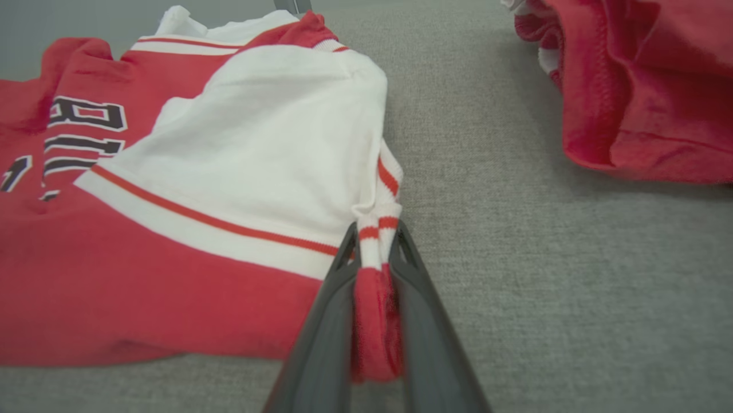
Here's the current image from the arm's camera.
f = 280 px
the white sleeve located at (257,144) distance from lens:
5.1 in
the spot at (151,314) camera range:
3.9 in
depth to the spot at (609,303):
3.5 in
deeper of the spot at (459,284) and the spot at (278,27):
The spot at (278,27)
